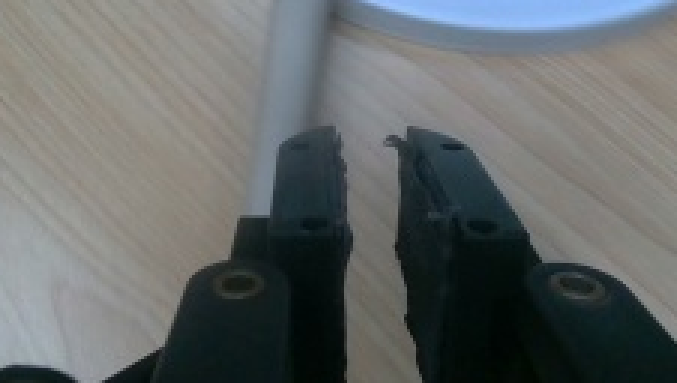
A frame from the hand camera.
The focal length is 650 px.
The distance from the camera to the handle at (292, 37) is 18.0 centimeters.
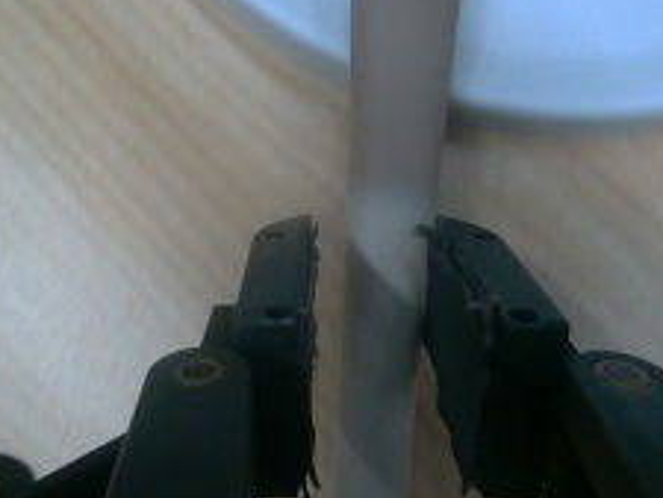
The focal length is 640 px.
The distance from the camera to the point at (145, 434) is 6.1 centimeters.
